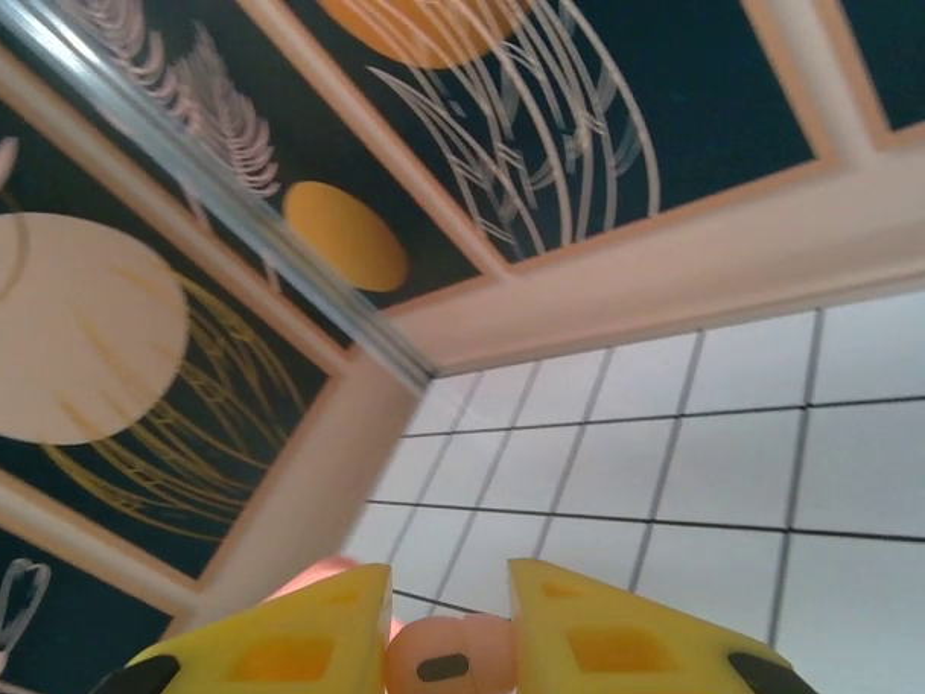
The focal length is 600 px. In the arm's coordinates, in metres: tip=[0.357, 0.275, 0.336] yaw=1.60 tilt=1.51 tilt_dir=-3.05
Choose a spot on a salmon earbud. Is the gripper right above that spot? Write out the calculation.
Salmon earbud: at (449, 668)
Where the gripper would land: (452, 594)
Error right in the picture ≈ 0.000 m
Error up in the picture ≈ -0.012 m
Picture right, in the arm's axes = (cos(yaw), sin(yaw)) = (cos(1.60), sin(1.60)) = (-0.029, 1.000)
Picture up, in the arm's axes = (-sin(yaw), cos(yaw)) = (-1.000, -0.029)
Move = error right · picture right + error up · picture up = 0.000 · (-0.029, 1.000) + (-0.012) · (-1.000, -0.029) = (0.012, 0.000) m
Goal = tip + move = (0.357, 0.275) + (0.012, 0.000) = (0.369, 0.275) m
Distance to move = √(0.012² + 0.000²) = 0.012 m
Lined up (within 0.02 m)? 0.012 < 0.02, so yes
